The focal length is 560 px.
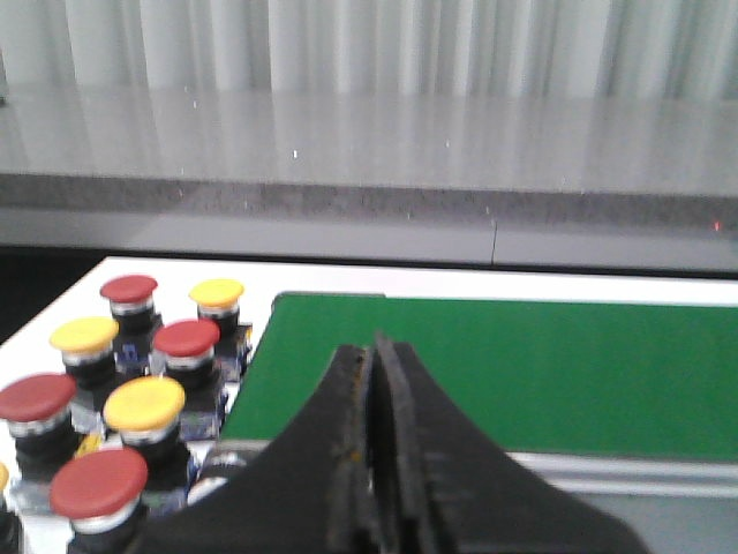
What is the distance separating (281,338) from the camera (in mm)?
351

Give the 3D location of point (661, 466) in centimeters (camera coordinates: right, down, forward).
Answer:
(13.4, 9.9, 26.1)

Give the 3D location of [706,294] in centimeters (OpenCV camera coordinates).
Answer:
(32.6, 4.2, 55.2)

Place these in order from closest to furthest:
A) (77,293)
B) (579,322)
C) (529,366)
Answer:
(529,366)
(579,322)
(77,293)

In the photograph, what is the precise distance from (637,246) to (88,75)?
102.0cm

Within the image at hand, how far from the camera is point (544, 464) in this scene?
26.4cm

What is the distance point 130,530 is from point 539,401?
0.205 m

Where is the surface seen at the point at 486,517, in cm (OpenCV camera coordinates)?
(1.2, 2.7, 5.8)

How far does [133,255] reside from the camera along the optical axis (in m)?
0.619

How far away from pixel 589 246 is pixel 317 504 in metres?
0.564

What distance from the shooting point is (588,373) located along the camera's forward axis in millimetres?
321

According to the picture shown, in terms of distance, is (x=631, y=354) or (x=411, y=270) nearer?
(x=631, y=354)

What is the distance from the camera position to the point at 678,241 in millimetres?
565

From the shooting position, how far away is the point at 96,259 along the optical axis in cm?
61.9

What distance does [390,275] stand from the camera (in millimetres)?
583

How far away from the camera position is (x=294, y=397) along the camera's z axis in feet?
0.986

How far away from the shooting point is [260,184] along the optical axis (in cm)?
56.8

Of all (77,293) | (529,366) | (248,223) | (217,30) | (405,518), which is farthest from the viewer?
(217,30)

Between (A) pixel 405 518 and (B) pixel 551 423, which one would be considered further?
(B) pixel 551 423

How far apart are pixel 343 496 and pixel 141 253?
0.606m

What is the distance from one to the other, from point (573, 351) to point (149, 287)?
287 millimetres

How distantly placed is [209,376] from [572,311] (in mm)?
243

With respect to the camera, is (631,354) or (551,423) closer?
(551,423)
